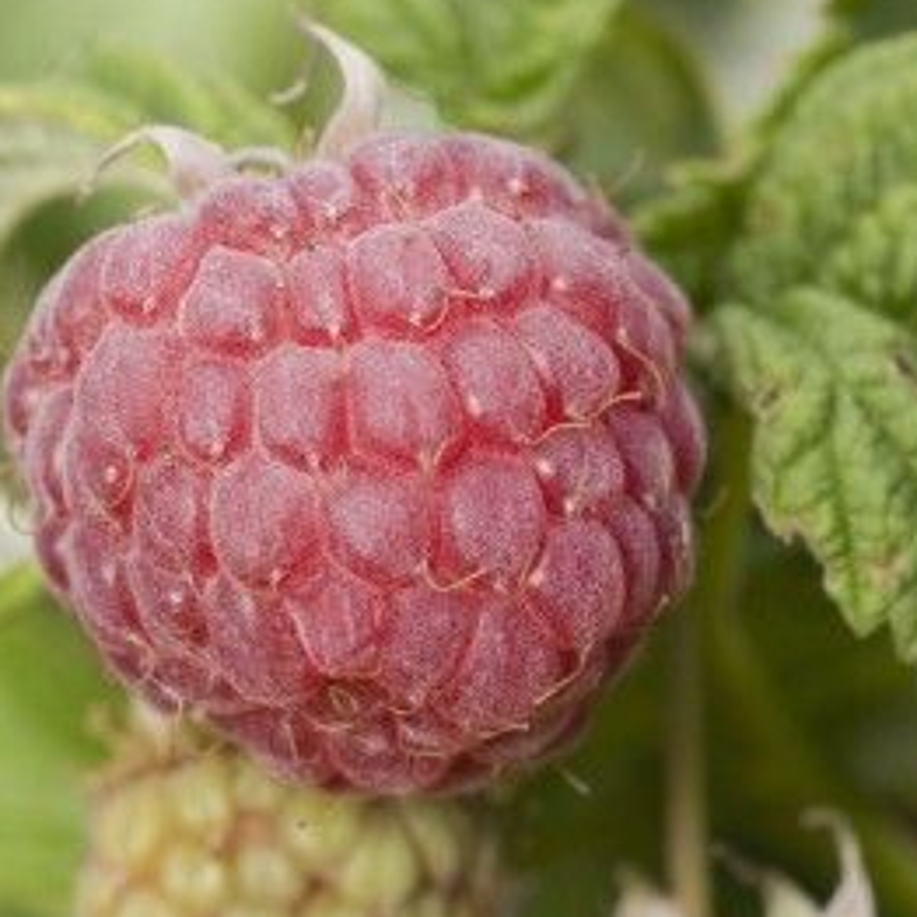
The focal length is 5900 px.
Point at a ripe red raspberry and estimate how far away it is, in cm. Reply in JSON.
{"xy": [369, 456], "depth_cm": 16.1}
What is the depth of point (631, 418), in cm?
16.4
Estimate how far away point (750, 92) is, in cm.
18.9
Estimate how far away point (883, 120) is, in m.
0.179
